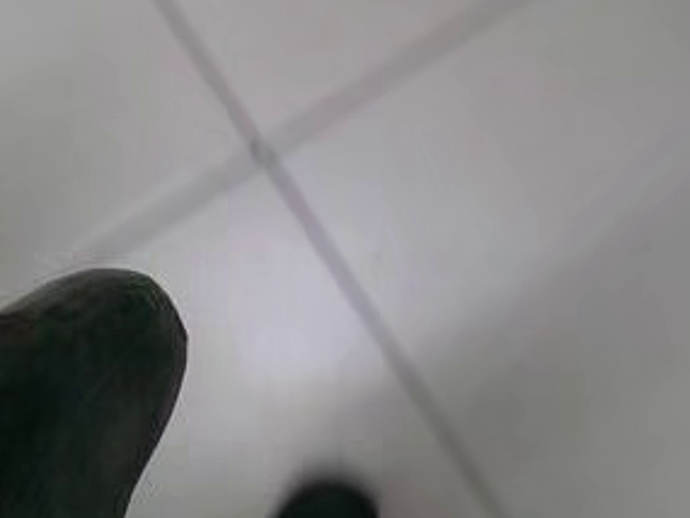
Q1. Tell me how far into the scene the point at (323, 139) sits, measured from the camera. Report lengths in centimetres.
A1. 64.3

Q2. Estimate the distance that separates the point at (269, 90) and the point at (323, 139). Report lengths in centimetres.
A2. 4.8

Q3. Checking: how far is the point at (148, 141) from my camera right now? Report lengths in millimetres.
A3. 649

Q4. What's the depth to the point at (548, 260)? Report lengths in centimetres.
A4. 63.1

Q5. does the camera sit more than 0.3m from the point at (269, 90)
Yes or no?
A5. yes

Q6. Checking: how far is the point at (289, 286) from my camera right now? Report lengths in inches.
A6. 25.1

